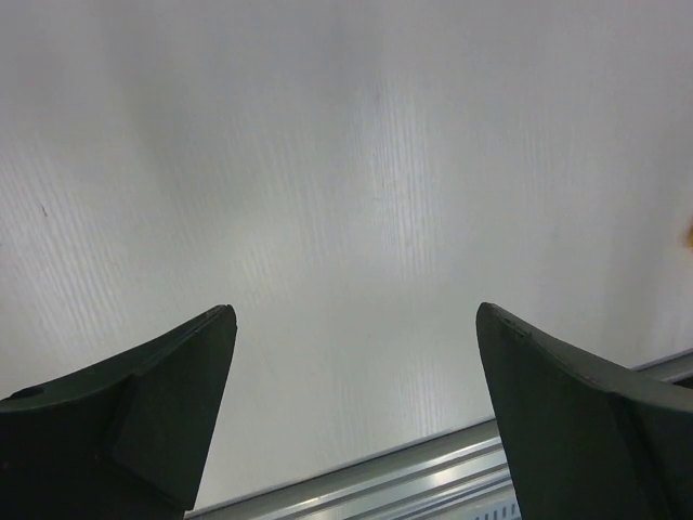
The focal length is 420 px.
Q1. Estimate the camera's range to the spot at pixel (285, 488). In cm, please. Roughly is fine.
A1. 38 cm.

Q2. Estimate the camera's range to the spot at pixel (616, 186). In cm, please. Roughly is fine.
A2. 35 cm.

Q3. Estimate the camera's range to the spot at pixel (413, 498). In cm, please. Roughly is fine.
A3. 42 cm.

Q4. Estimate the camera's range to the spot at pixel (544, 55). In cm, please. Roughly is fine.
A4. 30 cm.

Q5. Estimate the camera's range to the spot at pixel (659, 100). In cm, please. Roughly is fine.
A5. 33 cm.

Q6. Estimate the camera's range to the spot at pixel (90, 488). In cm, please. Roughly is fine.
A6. 7 cm.

